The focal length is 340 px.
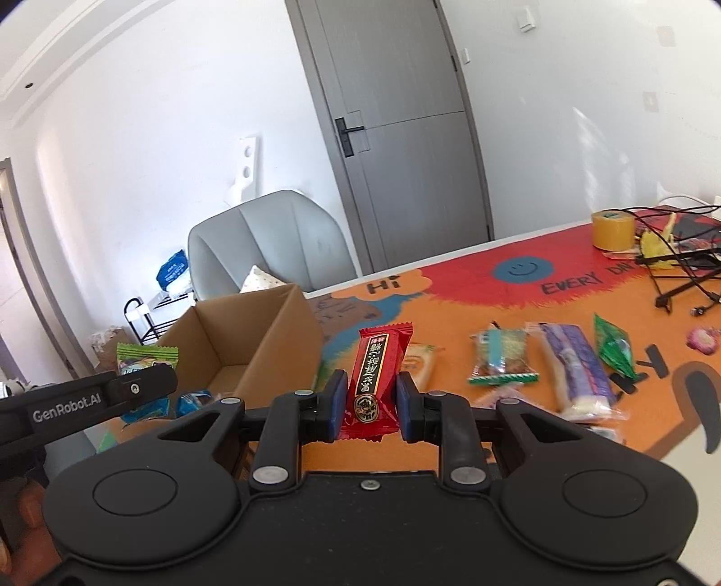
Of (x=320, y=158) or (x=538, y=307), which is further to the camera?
(x=320, y=158)

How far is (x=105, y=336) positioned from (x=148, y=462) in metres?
2.793

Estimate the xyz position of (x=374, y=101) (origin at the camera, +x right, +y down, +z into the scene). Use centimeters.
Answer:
(2.2, -111.7, 168.9)

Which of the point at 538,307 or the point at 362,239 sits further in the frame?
the point at 362,239

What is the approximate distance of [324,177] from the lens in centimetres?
185.6

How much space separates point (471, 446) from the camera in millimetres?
67

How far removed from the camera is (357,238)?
2.025 meters

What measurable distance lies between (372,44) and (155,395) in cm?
204.8

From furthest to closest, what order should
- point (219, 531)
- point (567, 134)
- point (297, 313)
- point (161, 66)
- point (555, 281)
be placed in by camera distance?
point (161, 66)
point (567, 134)
point (555, 281)
point (297, 313)
point (219, 531)

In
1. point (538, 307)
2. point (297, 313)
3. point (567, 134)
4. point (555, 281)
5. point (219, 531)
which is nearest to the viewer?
point (219, 531)

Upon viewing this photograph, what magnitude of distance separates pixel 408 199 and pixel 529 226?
74.3cm

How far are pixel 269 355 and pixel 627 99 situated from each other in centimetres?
104.6

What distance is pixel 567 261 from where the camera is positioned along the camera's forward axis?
459 mm

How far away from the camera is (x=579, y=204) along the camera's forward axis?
1.049 m

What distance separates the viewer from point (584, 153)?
912mm

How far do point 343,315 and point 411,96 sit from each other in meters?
1.707

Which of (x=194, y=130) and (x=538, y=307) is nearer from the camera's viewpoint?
(x=538, y=307)

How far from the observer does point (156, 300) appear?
186.7 centimetres

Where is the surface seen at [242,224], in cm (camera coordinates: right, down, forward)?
(-39.1, -22.3, 96.3)

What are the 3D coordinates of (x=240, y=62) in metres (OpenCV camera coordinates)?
(-0.756, -1.365, 1.504)

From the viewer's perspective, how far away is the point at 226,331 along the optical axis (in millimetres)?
399

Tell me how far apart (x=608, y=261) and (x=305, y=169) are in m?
1.727

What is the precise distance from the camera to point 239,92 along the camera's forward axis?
62.39 inches
